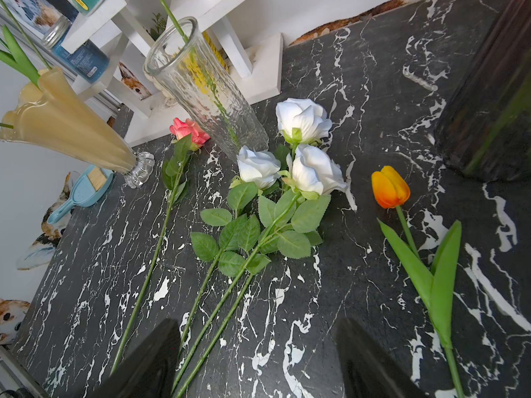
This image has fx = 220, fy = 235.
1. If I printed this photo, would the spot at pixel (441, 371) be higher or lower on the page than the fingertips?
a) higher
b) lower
b
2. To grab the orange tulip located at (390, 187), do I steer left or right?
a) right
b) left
a
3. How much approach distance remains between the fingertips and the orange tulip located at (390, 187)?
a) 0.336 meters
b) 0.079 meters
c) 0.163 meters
c
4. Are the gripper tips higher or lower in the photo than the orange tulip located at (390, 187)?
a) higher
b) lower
b
